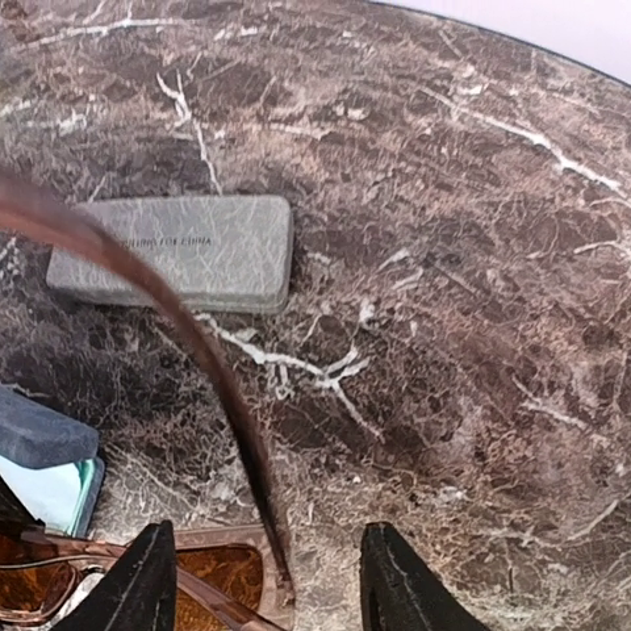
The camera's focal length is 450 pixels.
Is the target, the rectangular grey textured case @ (221, 250), left or right of where the fingers are?
=> Left
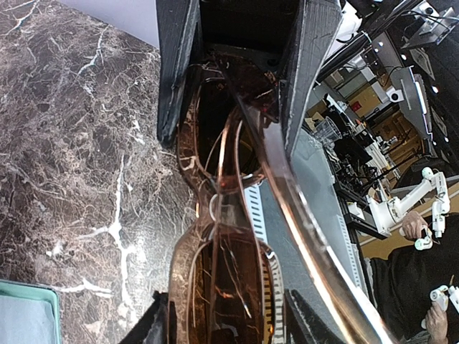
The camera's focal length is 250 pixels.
Is the target, the mint-green tray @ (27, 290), left or right of where the fingers are?
=> Left
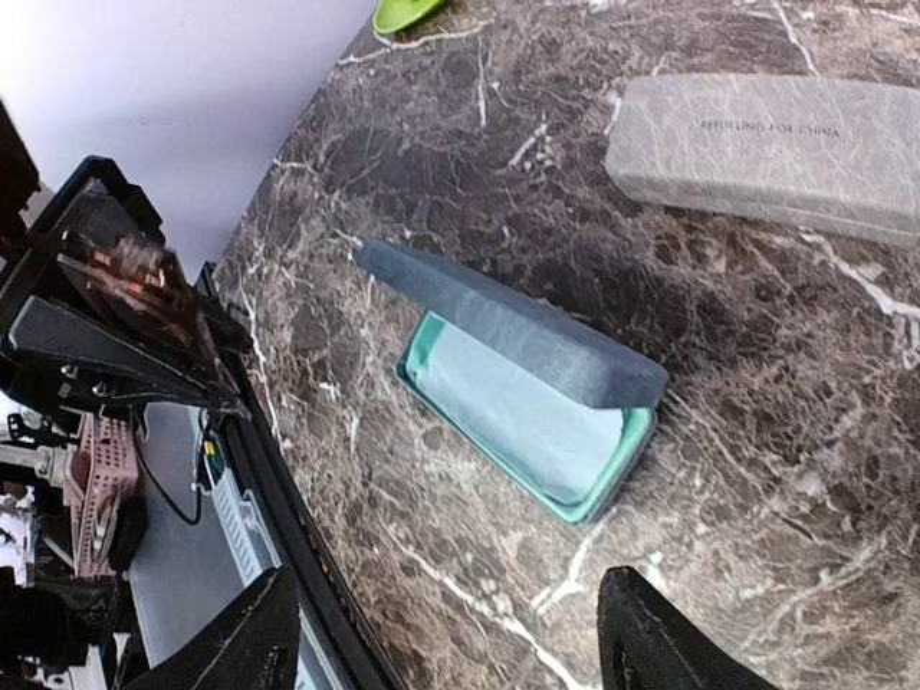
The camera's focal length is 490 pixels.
Is the target, the rectangular grey textured case @ (810, 151), left or right of where the fingers are?
=> Right
